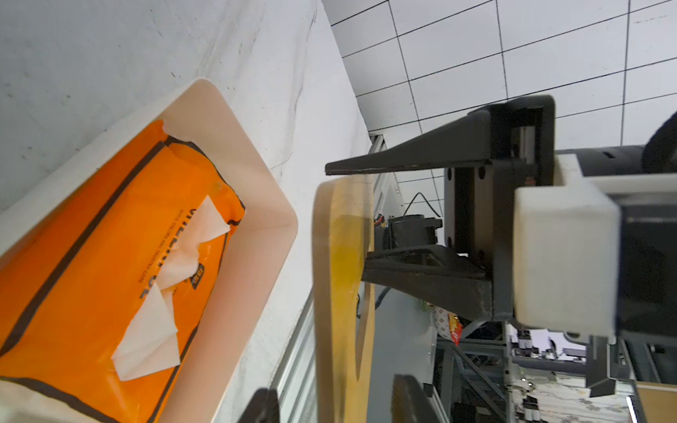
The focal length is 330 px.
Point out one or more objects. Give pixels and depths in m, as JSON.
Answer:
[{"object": "white sheet", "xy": [155, 324], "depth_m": 0.155}]

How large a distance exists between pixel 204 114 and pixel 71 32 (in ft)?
0.369

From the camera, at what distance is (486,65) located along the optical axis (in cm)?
61.7

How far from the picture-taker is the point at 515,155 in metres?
0.144

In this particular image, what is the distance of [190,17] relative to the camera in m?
0.306

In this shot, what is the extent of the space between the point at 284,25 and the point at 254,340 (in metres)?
0.381

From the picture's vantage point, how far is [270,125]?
15.88 inches

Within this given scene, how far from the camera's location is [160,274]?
16.1 centimetres

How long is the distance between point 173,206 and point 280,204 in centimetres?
9.5

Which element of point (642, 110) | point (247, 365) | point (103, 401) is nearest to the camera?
point (103, 401)

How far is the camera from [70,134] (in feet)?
0.682

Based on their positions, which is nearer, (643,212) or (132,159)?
(643,212)

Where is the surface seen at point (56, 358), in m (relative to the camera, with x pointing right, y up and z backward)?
(-0.117, -0.057, -0.129)

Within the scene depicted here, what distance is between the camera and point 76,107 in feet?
0.698

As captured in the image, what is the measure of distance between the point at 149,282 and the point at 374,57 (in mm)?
616

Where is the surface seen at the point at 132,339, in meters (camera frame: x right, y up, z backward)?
(-0.096, -0.056, -0.147)

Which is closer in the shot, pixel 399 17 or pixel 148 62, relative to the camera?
pixel 148 62

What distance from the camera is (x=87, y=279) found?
0.139 m
